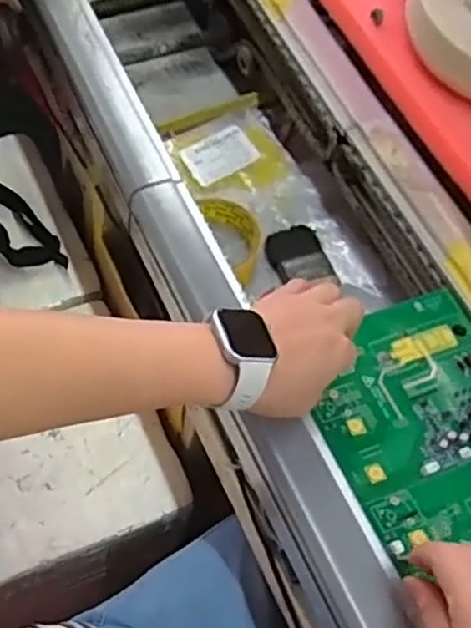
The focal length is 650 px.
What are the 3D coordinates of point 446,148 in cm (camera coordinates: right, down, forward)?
(17.0, -13.0, 62.3)

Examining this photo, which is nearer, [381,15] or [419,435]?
[419,435]

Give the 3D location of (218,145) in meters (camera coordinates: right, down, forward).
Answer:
(-0.024, -0.169, 0.740)

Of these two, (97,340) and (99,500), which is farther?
(99,500)

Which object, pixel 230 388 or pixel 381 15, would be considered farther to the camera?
pixel 381 15

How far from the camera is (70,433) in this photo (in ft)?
2.27

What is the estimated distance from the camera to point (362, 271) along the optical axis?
2.217 feet

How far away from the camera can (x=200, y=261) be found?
554 mm

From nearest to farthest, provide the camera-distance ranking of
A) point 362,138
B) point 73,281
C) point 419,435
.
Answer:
point 419,435 → point 362,138 → point 73,281

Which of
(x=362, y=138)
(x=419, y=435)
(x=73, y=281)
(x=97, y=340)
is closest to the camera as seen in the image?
(x=97, y=340)

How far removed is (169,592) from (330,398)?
221 millimetres

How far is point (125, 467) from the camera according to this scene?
2.233 ft

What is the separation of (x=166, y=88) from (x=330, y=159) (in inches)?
9.88

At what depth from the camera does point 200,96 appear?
32.34 inches

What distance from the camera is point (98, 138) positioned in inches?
24.88

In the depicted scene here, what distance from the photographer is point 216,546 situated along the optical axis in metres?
0.60

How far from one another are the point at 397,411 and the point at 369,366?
4.3 cm

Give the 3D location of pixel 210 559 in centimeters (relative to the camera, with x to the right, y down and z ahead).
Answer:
(-2.3, 22.9, 58.2)

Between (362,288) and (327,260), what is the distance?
0.140 ft

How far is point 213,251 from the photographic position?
561 millimetres

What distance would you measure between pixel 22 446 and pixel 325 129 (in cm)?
43.4

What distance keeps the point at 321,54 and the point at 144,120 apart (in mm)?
187

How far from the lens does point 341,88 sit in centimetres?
67.8
